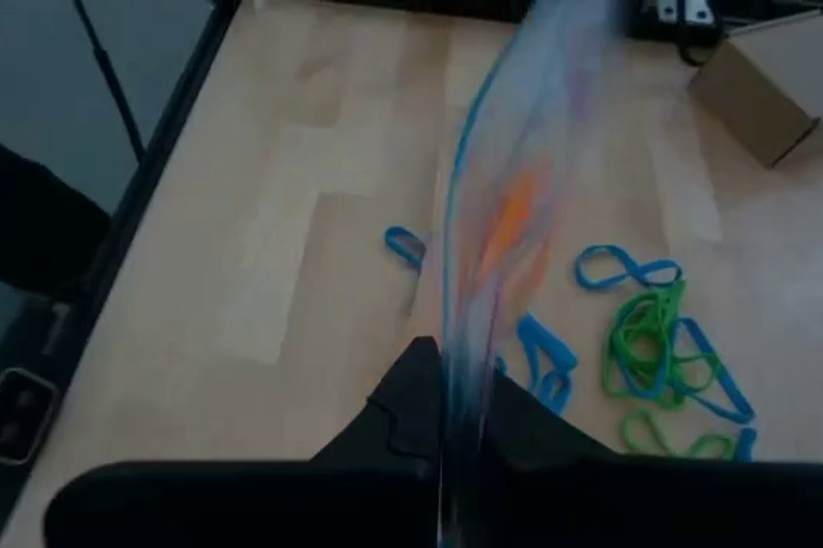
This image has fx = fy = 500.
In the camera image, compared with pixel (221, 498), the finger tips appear higher.
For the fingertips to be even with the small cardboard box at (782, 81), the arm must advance 30.5 centimeters.
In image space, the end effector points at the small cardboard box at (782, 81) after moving up.
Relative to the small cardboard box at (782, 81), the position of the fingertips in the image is lower.
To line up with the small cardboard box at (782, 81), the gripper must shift right.
